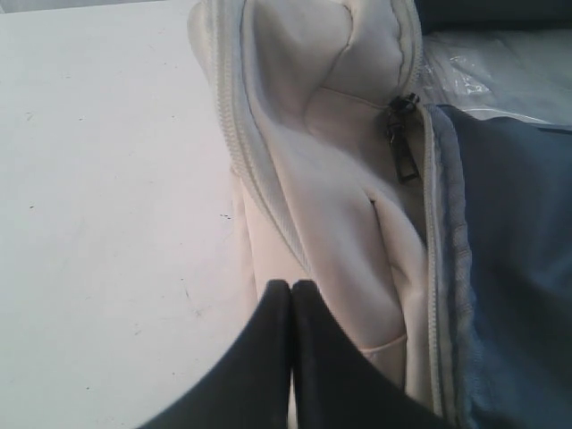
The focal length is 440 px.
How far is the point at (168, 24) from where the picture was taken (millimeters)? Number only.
581
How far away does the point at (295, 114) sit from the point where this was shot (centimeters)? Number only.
17.6
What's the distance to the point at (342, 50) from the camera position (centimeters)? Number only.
16.5
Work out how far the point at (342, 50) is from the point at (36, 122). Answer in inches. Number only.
13.8
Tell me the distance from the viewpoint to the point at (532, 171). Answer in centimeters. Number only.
18.2
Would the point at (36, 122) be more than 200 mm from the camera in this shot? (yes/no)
Yes.
